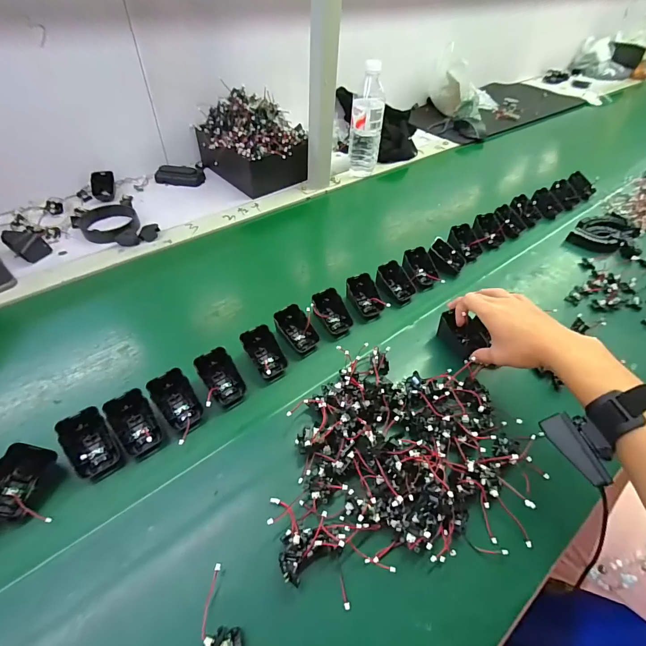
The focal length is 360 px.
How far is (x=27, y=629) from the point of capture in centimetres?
31.1

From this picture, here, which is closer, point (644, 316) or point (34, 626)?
point (34, 626)

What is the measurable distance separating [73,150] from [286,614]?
2.840 ft

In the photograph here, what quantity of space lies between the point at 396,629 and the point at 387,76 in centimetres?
126.3

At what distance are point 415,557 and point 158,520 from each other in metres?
0.258

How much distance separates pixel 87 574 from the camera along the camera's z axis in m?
0.334

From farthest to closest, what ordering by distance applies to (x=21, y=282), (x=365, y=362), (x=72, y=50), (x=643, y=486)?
(x=72, y=50), (x=21, y=282), (x=365, y=362), (x=643, y=486)

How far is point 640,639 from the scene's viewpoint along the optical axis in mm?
576

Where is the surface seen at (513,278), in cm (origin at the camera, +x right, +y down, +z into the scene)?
(33.9, -7.9, 63.8)

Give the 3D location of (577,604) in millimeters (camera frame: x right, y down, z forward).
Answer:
(483, 534, 679)

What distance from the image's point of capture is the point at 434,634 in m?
0.319

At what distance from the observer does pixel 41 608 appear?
0.319m

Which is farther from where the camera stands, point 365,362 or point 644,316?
point 644,316

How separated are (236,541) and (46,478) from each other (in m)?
0.215

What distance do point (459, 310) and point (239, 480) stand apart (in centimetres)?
34.2

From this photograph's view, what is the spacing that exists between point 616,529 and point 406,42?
48.73 inches

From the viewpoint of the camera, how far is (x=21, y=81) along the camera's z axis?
2.010 ft

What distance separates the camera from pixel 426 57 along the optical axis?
1.160 m

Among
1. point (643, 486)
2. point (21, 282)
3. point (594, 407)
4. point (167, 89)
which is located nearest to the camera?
point (643, 486)

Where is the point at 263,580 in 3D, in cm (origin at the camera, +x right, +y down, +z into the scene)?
(-5.6, 24.1, 33.5)

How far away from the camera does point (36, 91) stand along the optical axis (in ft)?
2.075

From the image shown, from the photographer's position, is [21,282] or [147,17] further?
[147,17]

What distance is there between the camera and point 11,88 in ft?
1.985
